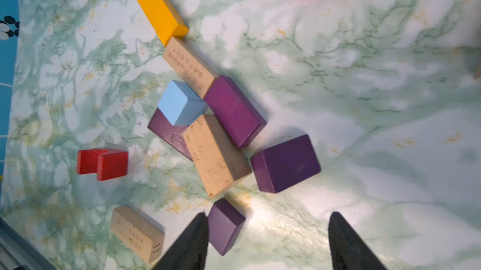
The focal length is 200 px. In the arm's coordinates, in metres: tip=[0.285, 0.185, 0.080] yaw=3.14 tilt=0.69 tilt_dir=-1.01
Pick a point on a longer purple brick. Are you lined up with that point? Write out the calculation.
Longer purple brick: at (233, 111)
Going straight down, the gripper lands at: (301, 186)
Gap right in the picture ≈ -0.056 m
Gap up in the picture ≈ 0.057 m
Picture right, in the arm's axes = (cos(yaw), sin(yaw)) = (cos(3.14), sin(3.14)) = (-1.000, 0.002)
Picture up, in the arm's axes = (-sin(yaw), cos(yaw)) = (-0.002, -1.000)
Move = gap right × picture right + gap up × picture up = -0.056 × (-1.000, 0.002) + 0.057 × (-0.002, -1.000) = (0.056, -0.057) m
Target = tip + move = (0.285, 0.185) + (0.056, -0.057) = (0.341, 0.128) m
Distance to move = √(0.056² + (-0.057)²) = 0.080 m
Lined up (within 0.02 m)? 0.080 ≥ 0.02, so no
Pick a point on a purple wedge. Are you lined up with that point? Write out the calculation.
Purple wedge: at (168, 133)
Going straight down, the gripper lands at: (301, 186)
Gap right in the picture ≈ -0.132 m
Gap up in the picture ≈ 0.039 m
Picture right, in the arm's axes = (cos(yaw), sin(yaw)) = (cos(3.14), sin(3.14)) = (-1.000, 0.002)
Picture up, in the arm's axes = (-sin(yaw), cos(yaw)) = (-0.002, -1.000)
Move = gap right × picture right + gap up × picture up = -0.132 × (-1.000, 0.002) + 0.039 × (-0.002, -1.000) = (0.132, -0.039) m
Target = tip + move = (0.285, 0.185) + (0.132, -0.039) = (0.417, 0.146) m
Distance to move = √(0.132² + (-0.039)²) = 0.138 m
Lined up (within 0.02 m)? 0.138 ≥ 0.02, so no
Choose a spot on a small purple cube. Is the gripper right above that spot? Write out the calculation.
Small purple cube: at (225, 225)
Going straight down, the gripper lands at: (301, 186)
Gap right in the picture ≈ -0.063 m
Gap up in the picture ≈ -0.034 m
Picture right, in the arm's axes = (cos(yaw), sin(yaw)) = (cos(3.14), sin(3.14)) = (-1.000, 0.002)
Picture up, in the arm's axes = (-sin(yaw), cos(yaw)) = (-0.002, -1.000)
Move = gap right × picture right + gap up × picture up = -0.063 × (-1.000, 0.002) + (-0.034) × (-0.002, -1.000) = (0.063, 0.034) m
Target = tip + move = (0.285, 0.185) + (0.063, 0.034) = (0.348, 0.219) m
Distance to move = √(0.063² + 0.034²) = 0.072 m
Lined up (within 0.02 m)? 0.072 ≥ 0.02, so no
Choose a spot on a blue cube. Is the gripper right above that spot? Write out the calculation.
Blue cube: at (180, 103)
Going straight down, the gripper lands at: (301, 186)
Gap right in the picture ≈ -0.101 m
Gap up in the picture ≈ 0.065 m
Picture right, in the arm's axes = (cos(yaw), sin(yaw)) = (cos(3.14), sin(3.14)) = (-1.000, 0.002)
Picture up, in the arm's axes = (-sin(yaw), cos(yaw)) = (-0.002, -1.000)
Move = gap right × picture right + gap up × picture up = -0.101 × (-1.000, 0.002) + 0.065 × (-0.002, -1.000) = (0.101, -0.065) m
Target = tip + move = (0.285, 0.185) + (0.101, -0.065) = (0.386, 0.120) m
Distance to move = √(0.101² + (-0.065)²) = 0.120 m
Lined up (within 0.02 m)? 0.120 ≥ 0.02, so no
